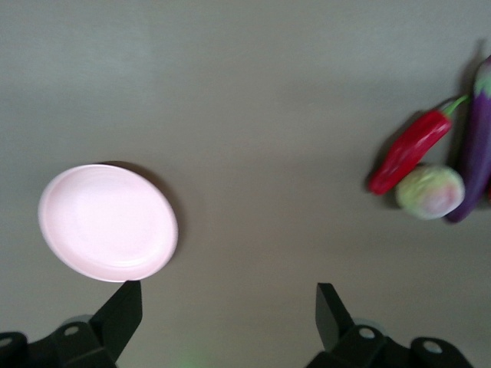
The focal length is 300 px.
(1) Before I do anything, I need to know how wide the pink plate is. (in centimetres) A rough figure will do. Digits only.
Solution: 20
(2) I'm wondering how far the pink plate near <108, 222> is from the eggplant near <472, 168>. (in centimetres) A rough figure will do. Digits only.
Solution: 53
